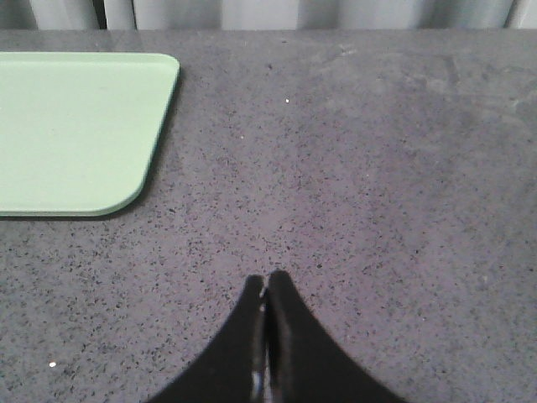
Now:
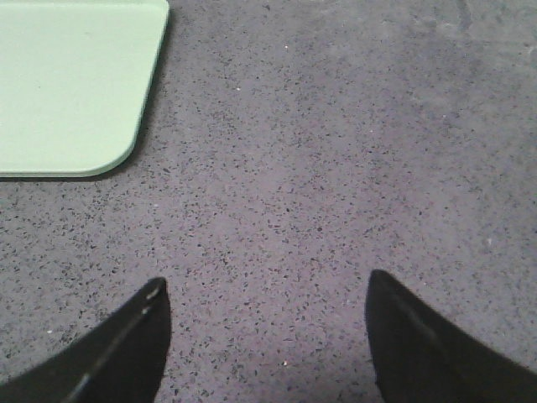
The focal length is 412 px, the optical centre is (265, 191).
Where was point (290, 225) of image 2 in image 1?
[291, 262]
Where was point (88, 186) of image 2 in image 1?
[97, 225]
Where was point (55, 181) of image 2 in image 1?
[66, 220]
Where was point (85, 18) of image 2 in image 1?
[101, 75]
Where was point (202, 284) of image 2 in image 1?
[204, 318]
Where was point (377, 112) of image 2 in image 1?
[373, 158]
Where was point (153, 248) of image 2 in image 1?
[157, 283]
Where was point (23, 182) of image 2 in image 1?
[35, 221]
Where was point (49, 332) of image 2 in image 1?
[52, 365]
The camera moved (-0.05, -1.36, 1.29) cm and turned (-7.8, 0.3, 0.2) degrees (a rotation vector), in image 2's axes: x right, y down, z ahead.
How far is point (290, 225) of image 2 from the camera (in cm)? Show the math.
In image 1: (291, 262)
Lens distortion: small
Without the rotation = (291, 262) rotated by (7.8, -0.3, -0.2) degrees = (289, 205)
Parallax in y = 205 - 225 = -20 px
Pixels from centre = 205 - 191 = 14 px
Depth = (focal length · move down - pixels from centre · move ahead) / parallax = (412 · (-1.36) - 14 · 1.29) / (-20) = (-560.32 - 18.06) / (-20) = -578.38 / (-20) = 28.9 cm
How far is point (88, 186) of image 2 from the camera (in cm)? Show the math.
In image 1: (97, 225)
Lens distortion: small
Without the rotation = (97, 225) rotated by (7.8, -0.3, -0.2) degrees = (95, 169)
Parallax in y = 169 - 186 = -17 px
Pixels from centre = 169 - 191 = -22 px
Depth = (focal length · move down - pixels from centre · move ahead) / parallax = (412 · (-1.36) - (-22) · 1.29) / (-17) = (-560.32 - (-28.38)) / (-17) = -531.94 / (-17) = 31.3 cm
